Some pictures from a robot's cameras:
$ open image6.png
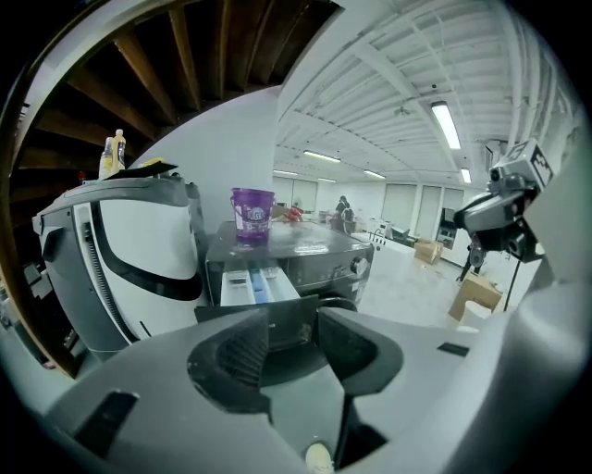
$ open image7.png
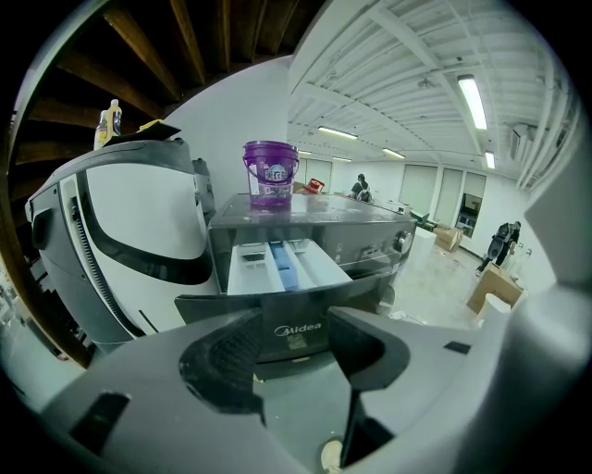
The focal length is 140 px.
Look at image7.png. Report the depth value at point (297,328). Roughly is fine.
12 centimeters
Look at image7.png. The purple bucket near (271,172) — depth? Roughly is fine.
37 centimeters
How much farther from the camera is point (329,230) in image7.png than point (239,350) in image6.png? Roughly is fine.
19 centimeters
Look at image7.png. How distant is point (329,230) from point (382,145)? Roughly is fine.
566 centimeters
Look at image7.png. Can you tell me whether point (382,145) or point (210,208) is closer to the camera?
point (210,208)
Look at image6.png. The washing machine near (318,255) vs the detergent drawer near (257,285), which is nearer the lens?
the detergent drawer
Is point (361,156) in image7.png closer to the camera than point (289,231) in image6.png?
no
